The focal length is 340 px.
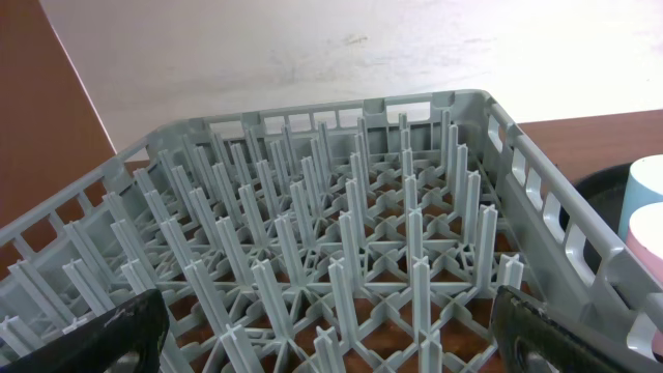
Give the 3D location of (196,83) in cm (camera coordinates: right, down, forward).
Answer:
(-24.9, -19.0, 61.2)

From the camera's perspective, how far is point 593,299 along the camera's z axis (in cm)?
20.3

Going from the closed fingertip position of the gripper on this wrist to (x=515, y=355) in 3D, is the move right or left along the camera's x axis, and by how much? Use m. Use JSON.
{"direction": "right", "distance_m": 0.045}

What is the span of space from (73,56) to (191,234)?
46.8 centimetres

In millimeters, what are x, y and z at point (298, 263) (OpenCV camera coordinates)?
(-30, 69, 303)

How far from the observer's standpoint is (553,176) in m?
0.253

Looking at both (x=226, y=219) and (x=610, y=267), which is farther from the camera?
(x=226, y=219)

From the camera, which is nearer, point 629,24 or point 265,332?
point 265,332

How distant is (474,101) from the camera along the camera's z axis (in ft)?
1.488

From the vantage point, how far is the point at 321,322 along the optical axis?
0.921 ft

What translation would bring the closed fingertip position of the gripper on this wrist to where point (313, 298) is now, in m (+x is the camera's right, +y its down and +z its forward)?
(-0.016, 0.065, 0.204)

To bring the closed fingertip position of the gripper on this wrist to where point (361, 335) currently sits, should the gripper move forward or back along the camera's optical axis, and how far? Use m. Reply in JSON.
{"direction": "forward", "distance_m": 0.169}

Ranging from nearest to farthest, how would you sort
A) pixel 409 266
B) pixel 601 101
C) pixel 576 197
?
pixel 576 197, pixel 409 266, pixel 601 101

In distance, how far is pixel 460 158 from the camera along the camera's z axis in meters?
0.336

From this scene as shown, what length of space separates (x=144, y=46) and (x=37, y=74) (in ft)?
0.569

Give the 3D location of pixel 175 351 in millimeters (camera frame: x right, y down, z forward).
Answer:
(-120, 125, 254)

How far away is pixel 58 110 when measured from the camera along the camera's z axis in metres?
0.585

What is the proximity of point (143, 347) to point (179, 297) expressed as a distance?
26.7 cm

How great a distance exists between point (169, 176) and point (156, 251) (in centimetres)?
12.0

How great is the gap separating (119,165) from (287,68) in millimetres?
302

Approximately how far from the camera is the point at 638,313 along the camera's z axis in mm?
167

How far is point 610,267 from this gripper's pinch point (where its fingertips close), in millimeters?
184

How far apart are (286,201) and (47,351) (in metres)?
0.382

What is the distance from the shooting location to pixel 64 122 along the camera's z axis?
0.594 meters

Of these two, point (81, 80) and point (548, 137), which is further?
point (81, 80)

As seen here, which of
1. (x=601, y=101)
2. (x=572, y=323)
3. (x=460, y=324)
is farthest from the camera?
(x=601, y=101)

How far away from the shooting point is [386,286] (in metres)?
0.295
